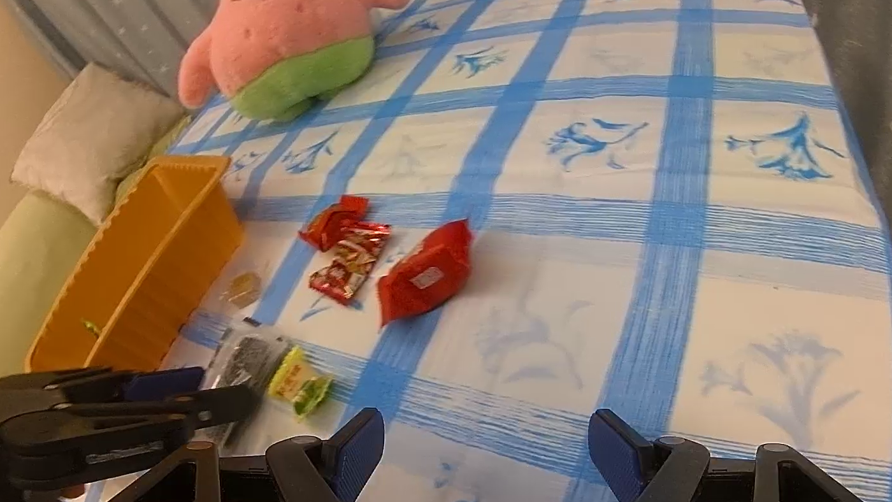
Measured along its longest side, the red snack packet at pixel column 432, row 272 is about 6 cm.
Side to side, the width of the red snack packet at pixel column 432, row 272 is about 3 cm.
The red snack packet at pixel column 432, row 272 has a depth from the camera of 22 cm.
